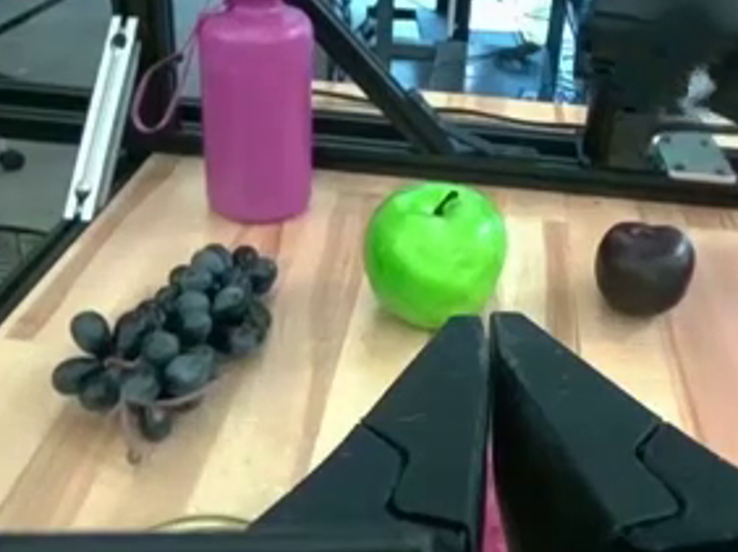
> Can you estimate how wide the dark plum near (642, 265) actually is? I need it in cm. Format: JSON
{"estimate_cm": 5.5}
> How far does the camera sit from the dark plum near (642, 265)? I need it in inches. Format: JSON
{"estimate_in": 19.2}
